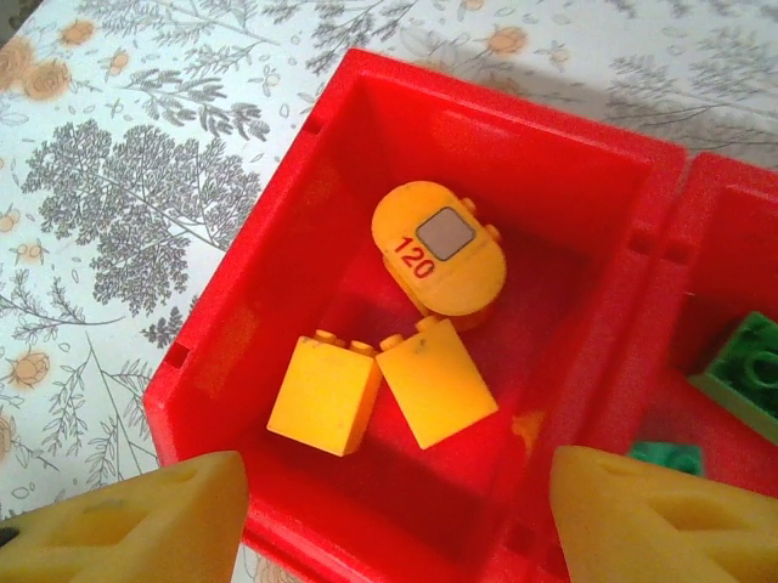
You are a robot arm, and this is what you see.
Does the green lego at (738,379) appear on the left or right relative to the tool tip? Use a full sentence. Aligning the TCP with the green lego at (738,379) requires a shift to the right.
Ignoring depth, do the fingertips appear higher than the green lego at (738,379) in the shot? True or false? False.
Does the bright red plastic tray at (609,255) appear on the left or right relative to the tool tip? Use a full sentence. Aligning the TCP with the bright red plastic tray at (609,255) requires a shift to the right.
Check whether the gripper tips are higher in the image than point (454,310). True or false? False.
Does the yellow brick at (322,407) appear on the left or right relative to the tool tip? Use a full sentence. Aligning the TCP with the yellow brick at (322,407) requires a shift to the left.
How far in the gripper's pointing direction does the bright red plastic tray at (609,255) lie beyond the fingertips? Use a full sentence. Along the tool axis, the bright red plastic tray at (609,255) sits beyond the tool tip by 7.0 centimetres.
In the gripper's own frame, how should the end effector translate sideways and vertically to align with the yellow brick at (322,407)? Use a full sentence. To line the gripper up with the yellow brick at (322,407) in its own frame, it should move 2.7 centimetres to the left and 4.5 centimetres down.
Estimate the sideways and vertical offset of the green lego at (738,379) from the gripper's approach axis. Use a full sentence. To line the gripper up with the green lego at (738,379) in its own frame, it should move 12.8 centimetres to the right and 3.2 centimetres down.
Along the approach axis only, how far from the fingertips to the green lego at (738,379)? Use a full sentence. The gripper's remaining advance to be level with the green lego at (738,379) is 7.4 centimetres.
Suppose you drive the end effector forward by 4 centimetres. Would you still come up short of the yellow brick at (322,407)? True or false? true
